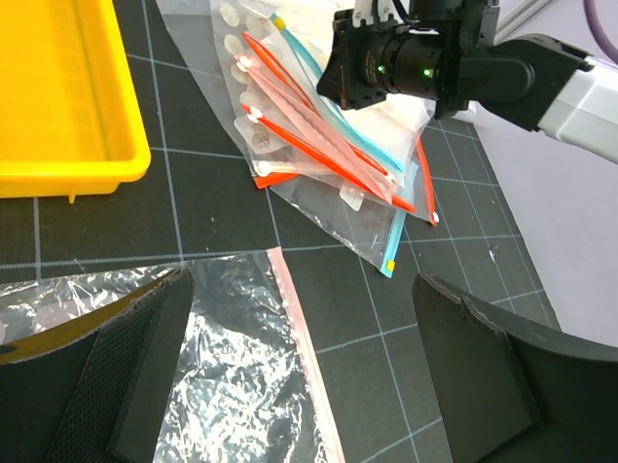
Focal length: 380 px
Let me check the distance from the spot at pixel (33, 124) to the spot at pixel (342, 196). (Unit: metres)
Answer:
My estimate is 0.317 metres.
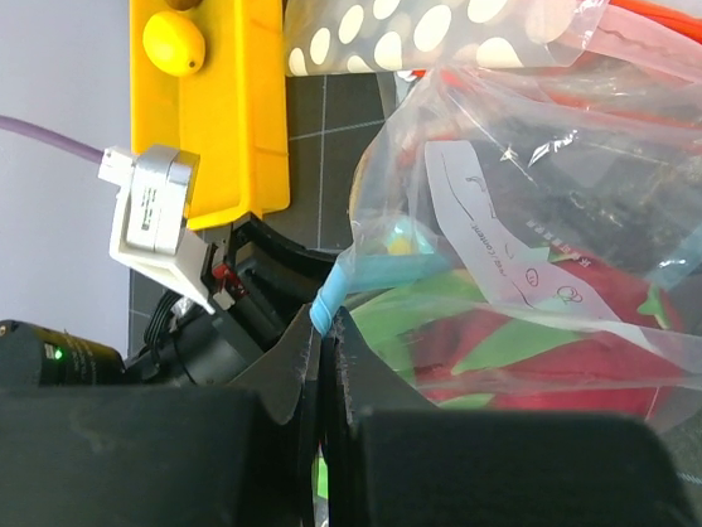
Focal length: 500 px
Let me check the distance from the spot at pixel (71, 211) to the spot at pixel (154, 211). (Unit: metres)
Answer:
My estimate is 0.620 metres.
